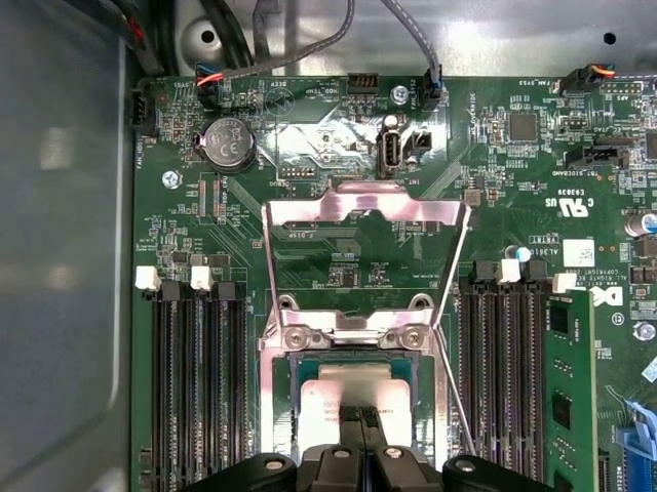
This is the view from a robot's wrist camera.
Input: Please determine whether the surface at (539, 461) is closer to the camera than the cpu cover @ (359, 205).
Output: Nope.
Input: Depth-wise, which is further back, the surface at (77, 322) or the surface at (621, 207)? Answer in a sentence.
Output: Of the pair the surface at (77, 322) and the surface at (621, 207), the one farther out is the surface at (621, 207).
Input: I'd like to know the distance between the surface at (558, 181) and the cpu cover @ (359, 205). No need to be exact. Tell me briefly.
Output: Straight-line distance, the surface at (558, 181) to the cpu cover @ (359, 205): 10cm.
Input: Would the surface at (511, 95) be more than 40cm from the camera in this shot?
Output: Nope.
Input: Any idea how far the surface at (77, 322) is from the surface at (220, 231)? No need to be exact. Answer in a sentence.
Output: Taking depth into account, the surface at (77, 322) and the surface at (220, 231) are 6cm apart.
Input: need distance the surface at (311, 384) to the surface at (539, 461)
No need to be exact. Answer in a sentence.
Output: In the real scene, the surface at (311, 384) and the surface at (539, 461) are separated by 10cm, point to point.
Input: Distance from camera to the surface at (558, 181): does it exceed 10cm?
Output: Yep.
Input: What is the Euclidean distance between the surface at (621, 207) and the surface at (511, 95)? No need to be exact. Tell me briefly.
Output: Straight-line distance, the surface at (621, 207) to the surface at (511, 95): 7cm.
